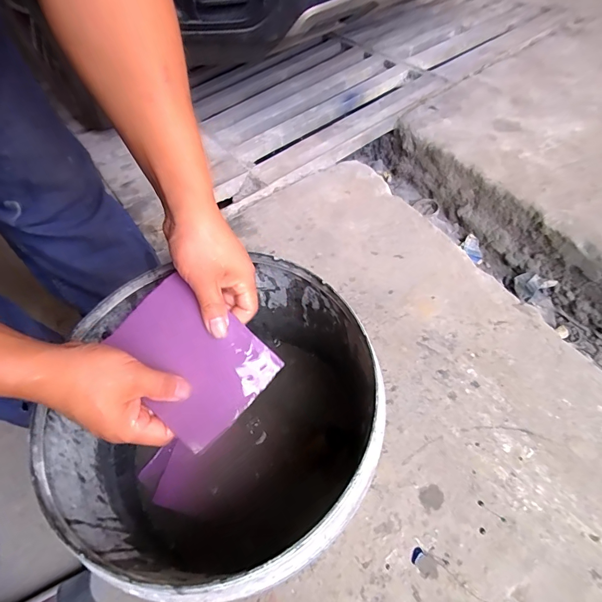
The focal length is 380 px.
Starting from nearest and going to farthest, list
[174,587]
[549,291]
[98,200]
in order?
[174,587]
[98,200]
[549,291]

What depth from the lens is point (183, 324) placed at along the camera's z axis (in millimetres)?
362

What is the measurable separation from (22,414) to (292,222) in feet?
2.377

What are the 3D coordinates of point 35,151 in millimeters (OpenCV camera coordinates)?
(-312, -176, 445)

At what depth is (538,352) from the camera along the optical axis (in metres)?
0.745

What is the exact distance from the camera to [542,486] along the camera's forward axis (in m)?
0.603

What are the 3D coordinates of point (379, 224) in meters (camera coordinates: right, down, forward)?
(0.206, -0.201, 0.988)

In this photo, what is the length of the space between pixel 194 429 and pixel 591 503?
0.628m

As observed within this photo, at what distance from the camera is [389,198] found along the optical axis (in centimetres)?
105.1

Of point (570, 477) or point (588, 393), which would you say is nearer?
point (570, 477)

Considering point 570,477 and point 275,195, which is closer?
point 570,477

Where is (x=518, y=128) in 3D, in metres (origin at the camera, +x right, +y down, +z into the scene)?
(0.661, -0.525, 1.150)

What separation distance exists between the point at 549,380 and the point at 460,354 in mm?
162

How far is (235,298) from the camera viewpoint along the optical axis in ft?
1.237

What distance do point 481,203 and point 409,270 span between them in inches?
16.19

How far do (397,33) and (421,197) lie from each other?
0.878 meters

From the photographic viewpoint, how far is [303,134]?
1.311 m

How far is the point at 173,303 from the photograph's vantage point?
1.190 ft

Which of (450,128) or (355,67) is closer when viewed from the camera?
(450,128)

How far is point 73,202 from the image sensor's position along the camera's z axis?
530 millimetres

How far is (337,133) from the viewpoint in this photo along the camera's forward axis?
1.248m

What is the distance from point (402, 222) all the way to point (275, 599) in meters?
0.837

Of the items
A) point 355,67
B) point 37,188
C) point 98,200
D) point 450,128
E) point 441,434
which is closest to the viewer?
point 37,188
